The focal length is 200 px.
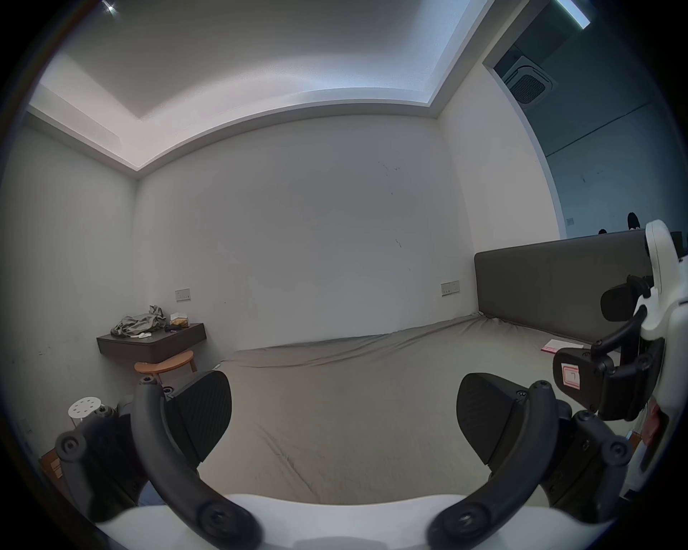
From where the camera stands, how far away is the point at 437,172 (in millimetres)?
1467

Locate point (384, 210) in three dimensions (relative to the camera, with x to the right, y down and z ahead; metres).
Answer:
(0.298, -0.490, 1.446)

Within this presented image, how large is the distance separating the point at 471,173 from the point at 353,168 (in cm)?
96.2

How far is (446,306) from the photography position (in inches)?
57.94

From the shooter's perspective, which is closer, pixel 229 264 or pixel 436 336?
pixel 436 336

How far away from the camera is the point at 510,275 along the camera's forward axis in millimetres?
1052

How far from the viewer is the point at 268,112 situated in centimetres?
124.8

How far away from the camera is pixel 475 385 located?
68mm

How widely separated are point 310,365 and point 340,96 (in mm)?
2084

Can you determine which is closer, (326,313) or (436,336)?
(436,336)

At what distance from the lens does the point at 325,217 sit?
142.7 cm

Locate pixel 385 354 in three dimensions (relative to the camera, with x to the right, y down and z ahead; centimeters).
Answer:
(22.9, 44.2, 107.8)

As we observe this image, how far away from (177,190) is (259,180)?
87.5cm

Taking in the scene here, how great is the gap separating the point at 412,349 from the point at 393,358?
0.142 metres

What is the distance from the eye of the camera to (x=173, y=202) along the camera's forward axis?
4.457ft

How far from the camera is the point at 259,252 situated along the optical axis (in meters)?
1.406

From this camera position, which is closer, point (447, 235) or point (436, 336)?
point (436, 336)

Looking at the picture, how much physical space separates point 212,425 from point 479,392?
0.383 ft

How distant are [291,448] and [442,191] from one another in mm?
1855

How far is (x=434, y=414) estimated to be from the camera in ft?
1.702

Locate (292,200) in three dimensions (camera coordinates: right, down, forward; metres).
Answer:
(-0.388, -0.561, 1.416)
